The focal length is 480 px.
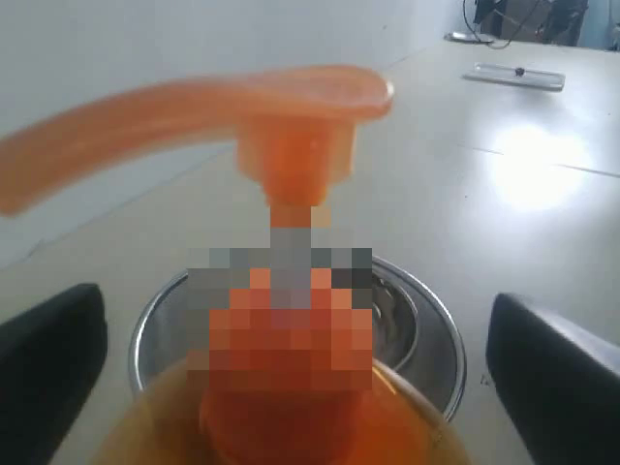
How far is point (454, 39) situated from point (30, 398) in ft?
6.548

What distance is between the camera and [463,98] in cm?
113.4

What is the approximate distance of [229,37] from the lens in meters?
0.710

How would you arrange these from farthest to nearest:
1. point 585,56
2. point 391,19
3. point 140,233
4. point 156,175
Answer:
point 585,56 → point 391,19 → point 156,175 → point 140,233

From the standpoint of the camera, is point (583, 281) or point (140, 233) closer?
point (583, 281)

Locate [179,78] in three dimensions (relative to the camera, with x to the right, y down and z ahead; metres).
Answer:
(-0.172, -0.177, 0.642)

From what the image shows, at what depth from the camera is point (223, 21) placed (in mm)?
689

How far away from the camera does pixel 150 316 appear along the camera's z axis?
0.340 metres

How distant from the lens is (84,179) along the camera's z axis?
567 mm

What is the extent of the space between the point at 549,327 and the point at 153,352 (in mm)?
285

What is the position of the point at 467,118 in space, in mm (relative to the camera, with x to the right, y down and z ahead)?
(333, -192, 1001)

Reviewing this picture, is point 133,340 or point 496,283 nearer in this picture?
point 133,340

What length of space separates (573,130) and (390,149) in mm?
393

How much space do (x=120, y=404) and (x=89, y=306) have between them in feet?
0.983

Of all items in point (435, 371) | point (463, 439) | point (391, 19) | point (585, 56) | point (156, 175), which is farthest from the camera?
point (585, 56)

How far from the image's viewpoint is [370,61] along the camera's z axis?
4.061 ft

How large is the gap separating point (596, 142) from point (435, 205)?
433 mm

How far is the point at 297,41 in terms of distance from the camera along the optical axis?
0.888 m

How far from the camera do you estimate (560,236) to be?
1.947 ft

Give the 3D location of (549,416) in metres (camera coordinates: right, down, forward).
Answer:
(0.049, 0.041, 0.097)

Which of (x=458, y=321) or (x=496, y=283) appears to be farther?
(x=496, y=283)

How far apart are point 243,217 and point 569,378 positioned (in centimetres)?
54.1

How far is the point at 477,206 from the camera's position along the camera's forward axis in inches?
25.92
